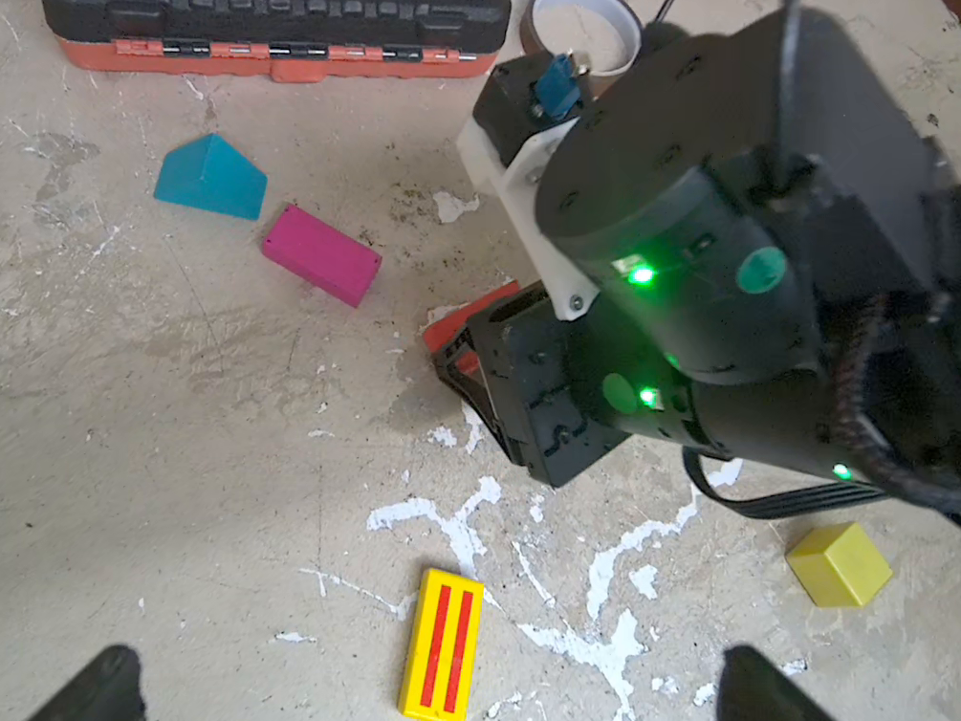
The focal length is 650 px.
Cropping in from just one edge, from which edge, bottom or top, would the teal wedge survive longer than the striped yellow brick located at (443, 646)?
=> bottom
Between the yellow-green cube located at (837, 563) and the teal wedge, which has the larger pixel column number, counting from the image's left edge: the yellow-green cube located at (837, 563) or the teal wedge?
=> the yellow-green cube
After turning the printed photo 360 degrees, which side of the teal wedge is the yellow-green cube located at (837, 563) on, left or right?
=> right
